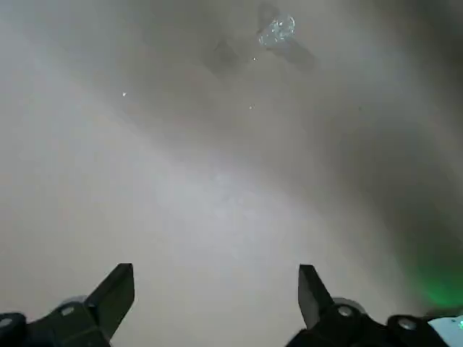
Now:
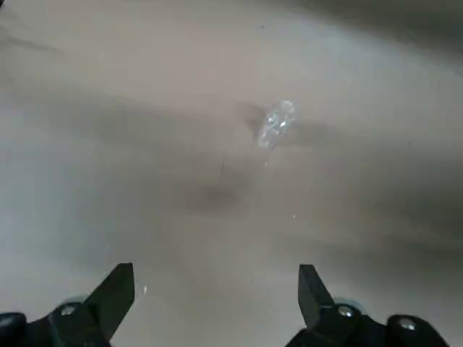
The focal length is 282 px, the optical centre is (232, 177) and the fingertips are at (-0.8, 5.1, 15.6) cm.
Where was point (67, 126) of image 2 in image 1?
out of view
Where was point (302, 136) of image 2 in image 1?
[291, 53]
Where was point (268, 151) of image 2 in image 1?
[263, 49]
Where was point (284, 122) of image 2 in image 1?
[282, 33]
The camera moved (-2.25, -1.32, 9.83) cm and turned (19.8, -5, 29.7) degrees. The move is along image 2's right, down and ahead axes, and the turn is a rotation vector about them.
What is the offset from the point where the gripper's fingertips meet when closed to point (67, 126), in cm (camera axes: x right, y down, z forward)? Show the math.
Same point in image 1: out of view, so can't triangulate
Depth by eye ≈ 31.1 cm
Right of the camera ≈ -18.4 cm
Down from the camera ≈ -5.7 cm
Offset = (right, down, depth) - fingertips = (-18.4, -5.7, 31.1) - (-0.8, 5.1, 15.6) = (-17.6, -10.8, 15.5) cm
Between the fingers? no
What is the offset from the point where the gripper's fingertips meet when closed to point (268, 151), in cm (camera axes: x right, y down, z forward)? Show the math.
Same point in image 1: (263, 49)
Lens distortion: small
Corrected for the turn = (263, 49) rotated by (-19.8, 5, -29.7) degrees = (245, 146)
Shift in x = 245 - 268 = -23 px
Pixels from centre = 245 - 232 = 13 px
Depth = (focal length · move right - pixels from centre · move ahead) / shift = (282 · (-2.25) - 13 · 9.83) / (-23) = (-634.5 - 127.79) / (-23) = -762.29 / (-23) = 33.1 cm
Right of the camera = (x - centre x) · depth / focal length = (268 - 232) · 33.1 / 282 = 4.2 cm
Down from the camera = (y - centre y) · depth / focal length = (151 - 177) · 33.1 / 282 = -3.1 cm
Offset = (right, down, depth) - fingertips = (4.2, -3.1, 33.1) - (-0.8, 5.1, 15.6) = (5.0, -8.2, 17.5) cm
Between the fingers? no
